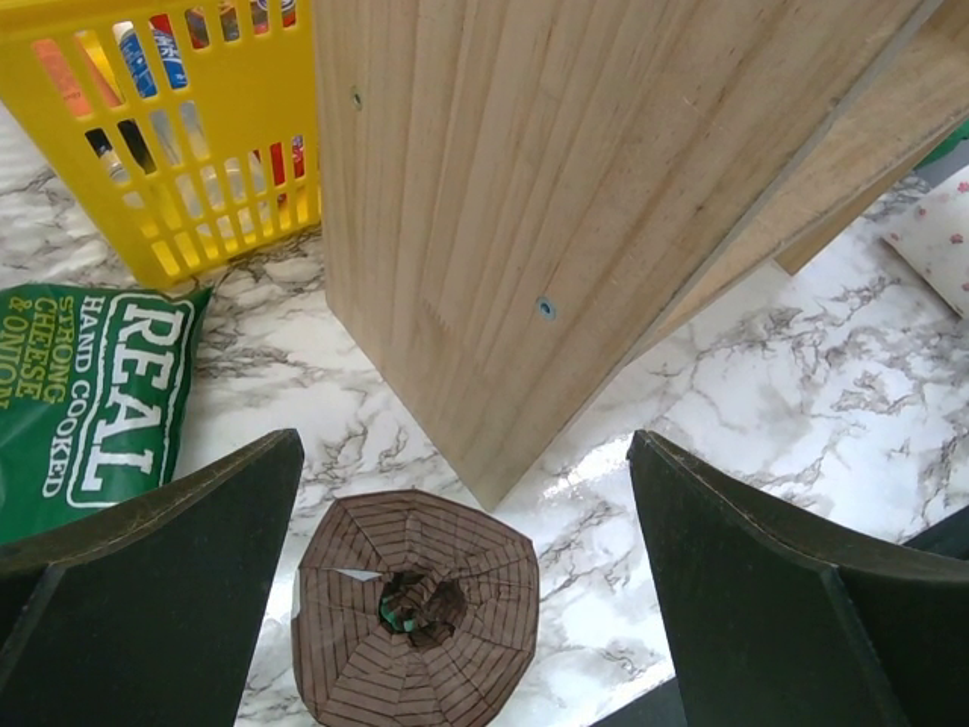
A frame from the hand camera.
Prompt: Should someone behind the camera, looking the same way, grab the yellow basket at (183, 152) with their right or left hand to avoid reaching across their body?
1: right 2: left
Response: 2

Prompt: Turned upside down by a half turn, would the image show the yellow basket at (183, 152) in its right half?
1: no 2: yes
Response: 2

